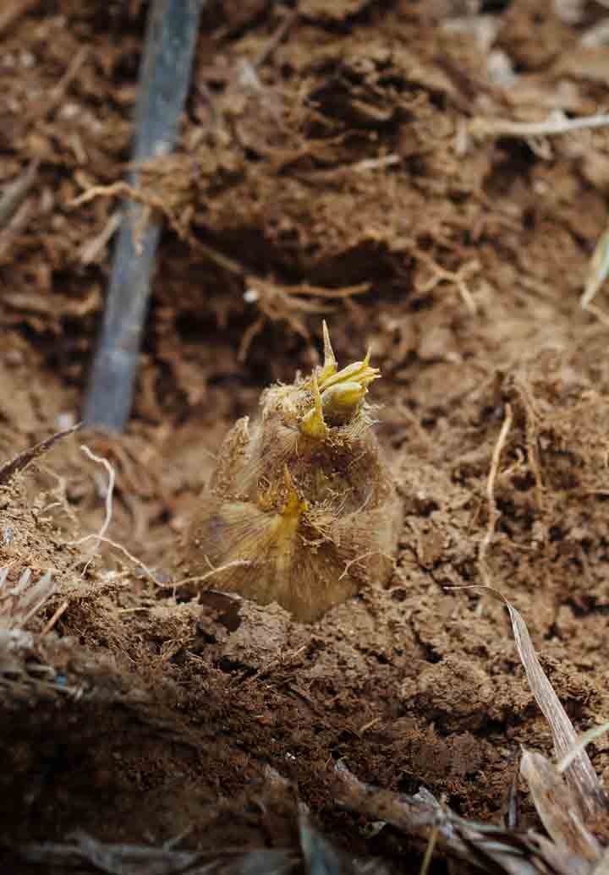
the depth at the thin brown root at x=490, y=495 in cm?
40.8 cm.
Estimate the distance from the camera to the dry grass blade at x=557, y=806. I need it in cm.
32.7 cm.
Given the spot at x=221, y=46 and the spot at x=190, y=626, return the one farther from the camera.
The spot at x=221, y=46.
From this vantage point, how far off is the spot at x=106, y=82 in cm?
51.3 cm.
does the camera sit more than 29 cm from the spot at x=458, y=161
Yep.
